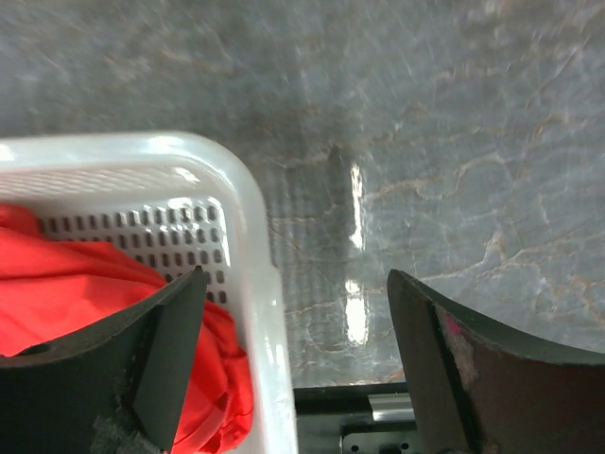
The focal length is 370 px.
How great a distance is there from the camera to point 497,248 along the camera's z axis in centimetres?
26.6

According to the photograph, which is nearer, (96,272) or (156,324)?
(156,324)

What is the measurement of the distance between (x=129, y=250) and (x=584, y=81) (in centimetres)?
32.9

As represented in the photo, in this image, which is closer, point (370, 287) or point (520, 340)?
point (520, 340)

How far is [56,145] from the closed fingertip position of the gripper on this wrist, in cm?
11.4

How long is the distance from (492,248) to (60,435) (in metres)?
0.272

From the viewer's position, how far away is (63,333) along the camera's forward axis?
0.207m

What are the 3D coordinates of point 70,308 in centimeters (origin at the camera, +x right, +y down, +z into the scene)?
(-12.9, 4.5, 20.5)

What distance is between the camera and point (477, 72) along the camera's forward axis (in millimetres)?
240

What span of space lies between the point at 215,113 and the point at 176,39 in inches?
2.06

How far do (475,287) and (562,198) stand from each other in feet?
0.283

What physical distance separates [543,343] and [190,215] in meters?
0.221

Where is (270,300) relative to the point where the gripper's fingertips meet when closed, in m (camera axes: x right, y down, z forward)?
(-0.012, 0.012, 0.017)

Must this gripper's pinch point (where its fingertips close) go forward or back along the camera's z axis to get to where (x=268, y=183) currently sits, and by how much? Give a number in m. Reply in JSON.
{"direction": "forward", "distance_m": 0.108}

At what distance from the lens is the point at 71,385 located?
62 mm

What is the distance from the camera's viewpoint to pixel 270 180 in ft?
0.841

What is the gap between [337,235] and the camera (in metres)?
0.265

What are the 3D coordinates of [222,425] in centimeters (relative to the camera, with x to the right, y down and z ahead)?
(-5.3, 13.3, 24.7)

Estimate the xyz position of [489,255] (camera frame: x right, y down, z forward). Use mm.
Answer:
(137, 20, 267)

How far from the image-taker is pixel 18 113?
24.8 cm

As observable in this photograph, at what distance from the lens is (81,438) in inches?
2.65

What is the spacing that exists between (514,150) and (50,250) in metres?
0.302

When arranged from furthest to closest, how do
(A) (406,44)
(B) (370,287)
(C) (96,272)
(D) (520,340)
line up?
1. (B) (370,287)
2. (A) (406,44)
3. (C) (96,272)
4. (D) (520,340)

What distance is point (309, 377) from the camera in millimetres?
291

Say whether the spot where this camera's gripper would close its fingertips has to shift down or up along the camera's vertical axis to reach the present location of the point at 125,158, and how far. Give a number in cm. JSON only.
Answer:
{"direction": "up", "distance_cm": 4.9}

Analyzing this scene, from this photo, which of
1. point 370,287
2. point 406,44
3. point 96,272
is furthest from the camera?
point 370,287

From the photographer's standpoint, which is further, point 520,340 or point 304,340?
point 304,340
